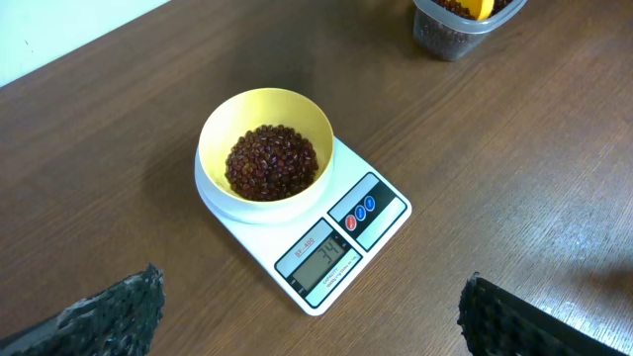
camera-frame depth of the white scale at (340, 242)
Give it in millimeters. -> 314 mm
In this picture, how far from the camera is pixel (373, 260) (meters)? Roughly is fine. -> 0.33 m
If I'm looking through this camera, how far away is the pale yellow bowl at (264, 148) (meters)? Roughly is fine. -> 0.32 m
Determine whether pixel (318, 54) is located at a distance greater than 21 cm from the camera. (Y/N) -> Y
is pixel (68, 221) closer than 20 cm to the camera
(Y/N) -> N
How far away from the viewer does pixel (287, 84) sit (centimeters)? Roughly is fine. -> 42 cm
